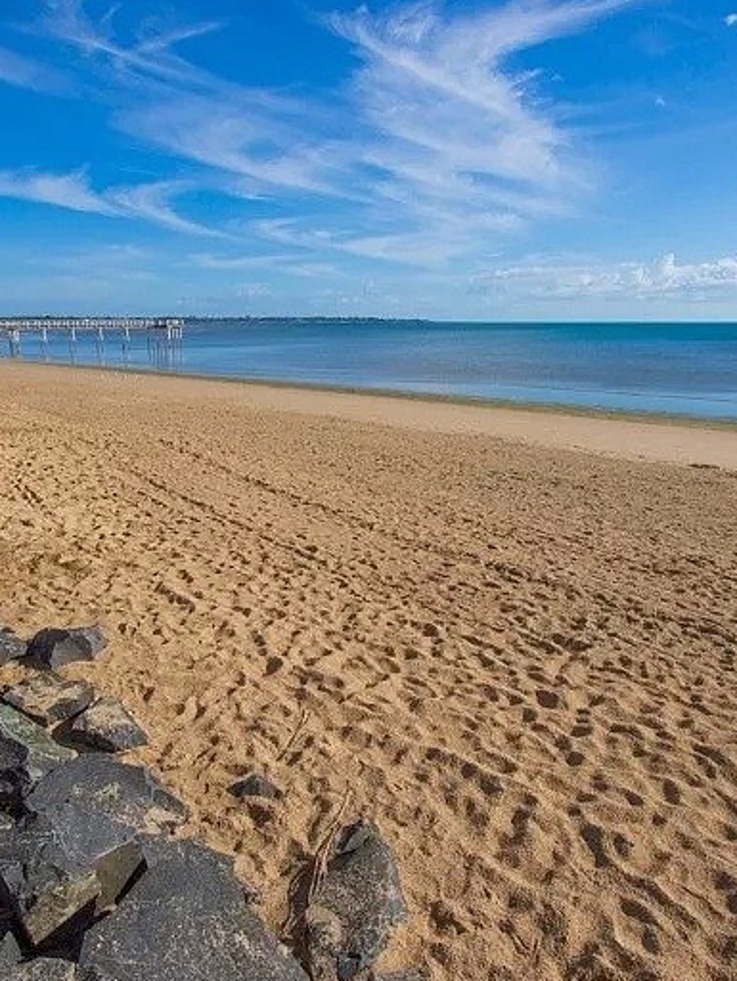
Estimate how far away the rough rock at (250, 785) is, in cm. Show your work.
Edges: (227, 789), (279, 790)
True size ≈ 27.7 cm
Size in pixels = √((279 - 227)² + (790 - 789)²) = 52 px
Focal length ≈ 750 px
Distance from the camera = focal length × true size / size in pixels = 750 × 27.7 / 52 = 399.5 cm
